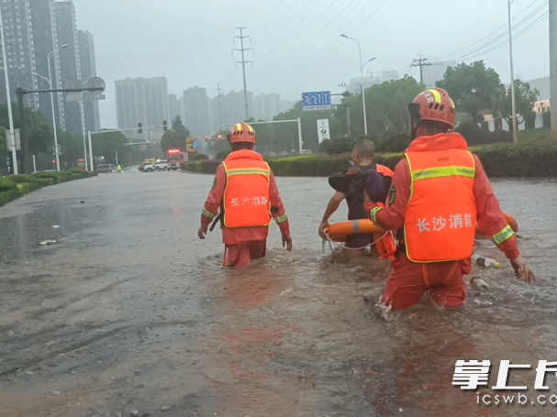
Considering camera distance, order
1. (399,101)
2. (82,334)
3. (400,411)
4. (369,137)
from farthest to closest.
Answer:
1. (399,101)
2. (369,137)
3. (82,334)
4. (400,411)

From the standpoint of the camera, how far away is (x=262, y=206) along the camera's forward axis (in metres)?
6.63

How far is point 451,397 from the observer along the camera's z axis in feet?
11.0

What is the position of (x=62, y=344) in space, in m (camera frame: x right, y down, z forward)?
(-1.46, 0.92, 4.70)

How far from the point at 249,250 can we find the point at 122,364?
280 cm

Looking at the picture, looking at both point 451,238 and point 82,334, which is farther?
point 82,334

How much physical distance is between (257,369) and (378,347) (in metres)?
0.77

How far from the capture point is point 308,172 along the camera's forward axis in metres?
33.5

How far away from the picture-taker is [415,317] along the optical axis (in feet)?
14.6

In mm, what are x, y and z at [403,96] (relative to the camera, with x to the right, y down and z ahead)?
(11064, -9924, 62018)

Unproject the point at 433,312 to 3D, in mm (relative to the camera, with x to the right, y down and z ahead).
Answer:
(991, 662, 4471)

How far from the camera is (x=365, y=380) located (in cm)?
364

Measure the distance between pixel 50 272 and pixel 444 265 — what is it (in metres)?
5.15

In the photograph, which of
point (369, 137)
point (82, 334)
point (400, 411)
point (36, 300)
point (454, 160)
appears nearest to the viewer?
point (400, 411)

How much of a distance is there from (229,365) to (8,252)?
674cm

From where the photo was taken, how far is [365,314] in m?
4.86

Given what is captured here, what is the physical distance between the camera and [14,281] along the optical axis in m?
7.38

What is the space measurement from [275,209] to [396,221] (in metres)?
2.74

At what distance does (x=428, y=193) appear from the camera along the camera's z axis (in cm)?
407

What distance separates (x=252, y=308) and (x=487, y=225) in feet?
6.70

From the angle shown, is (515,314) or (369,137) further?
(369,137)

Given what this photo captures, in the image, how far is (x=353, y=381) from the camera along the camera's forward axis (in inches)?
143

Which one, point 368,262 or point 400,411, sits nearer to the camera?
point 400,411
